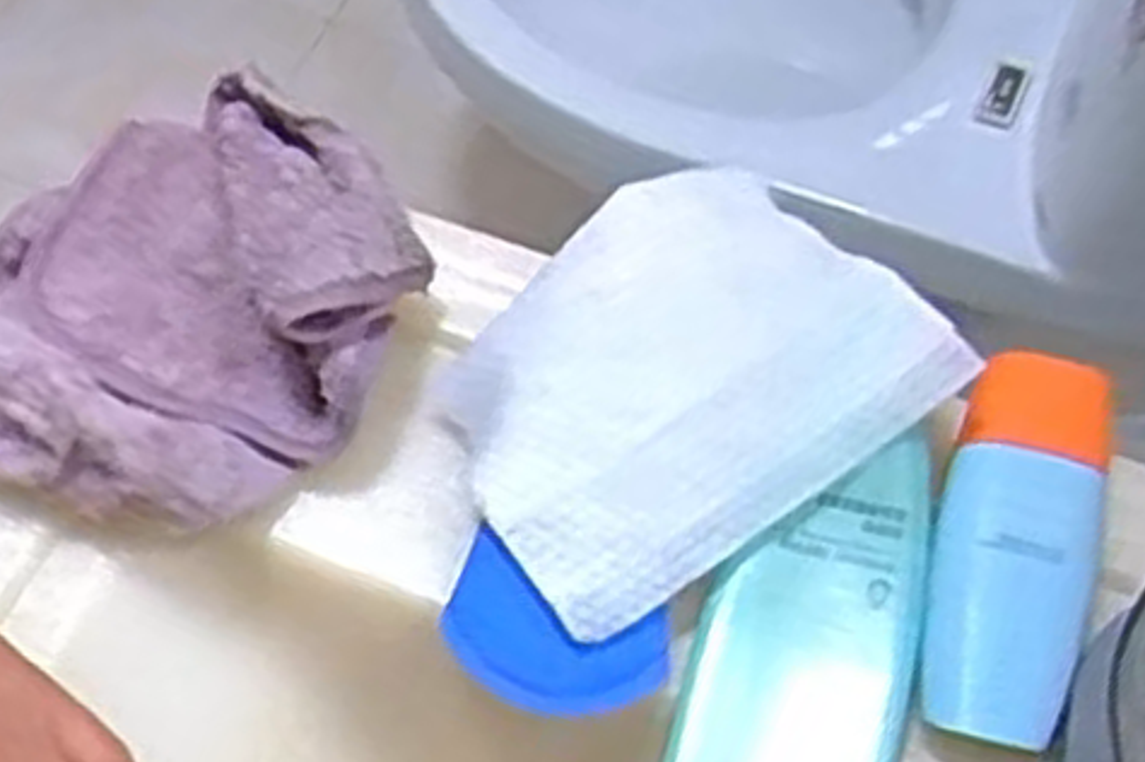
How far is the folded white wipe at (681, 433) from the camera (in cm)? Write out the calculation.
Edge pixels: (517, 567), (904, 279)
Real size: about 12.9 cm
Apparent size = sqrt((904 - 517)^2 + (567 - 279)^2) = 482 px
Focal length: about 1680 px
Depth = focal length * real size / apparent size = 1680 * 12.9 / 482 = 45.0 cm
